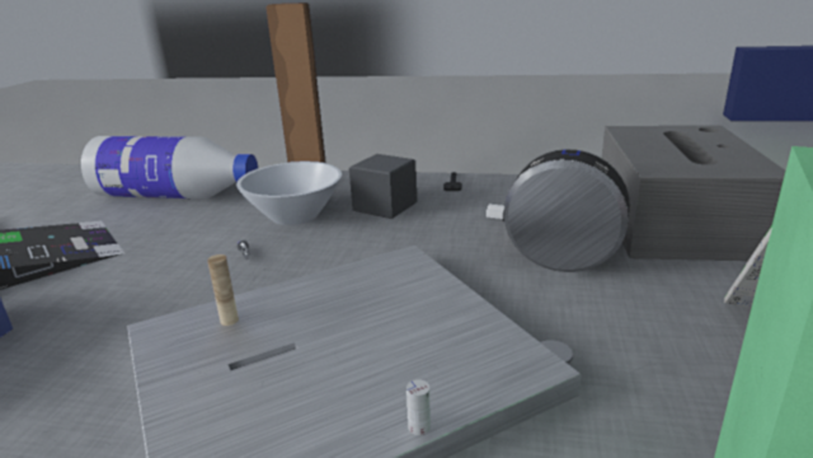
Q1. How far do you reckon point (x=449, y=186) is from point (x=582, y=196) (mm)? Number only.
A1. 209

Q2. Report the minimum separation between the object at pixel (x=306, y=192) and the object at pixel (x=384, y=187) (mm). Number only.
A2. 7

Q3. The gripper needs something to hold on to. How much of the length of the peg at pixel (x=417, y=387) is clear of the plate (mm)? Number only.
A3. 23

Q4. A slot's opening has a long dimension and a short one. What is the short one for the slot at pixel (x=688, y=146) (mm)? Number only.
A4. 19

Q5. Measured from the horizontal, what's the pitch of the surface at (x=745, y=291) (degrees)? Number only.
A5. 43

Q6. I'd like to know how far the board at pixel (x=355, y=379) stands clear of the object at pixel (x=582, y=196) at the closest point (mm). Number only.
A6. 57

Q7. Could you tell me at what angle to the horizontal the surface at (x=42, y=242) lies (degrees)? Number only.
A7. 11

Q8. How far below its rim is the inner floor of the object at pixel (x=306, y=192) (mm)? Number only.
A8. 31

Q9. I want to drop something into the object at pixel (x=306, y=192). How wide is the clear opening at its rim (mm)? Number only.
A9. 88

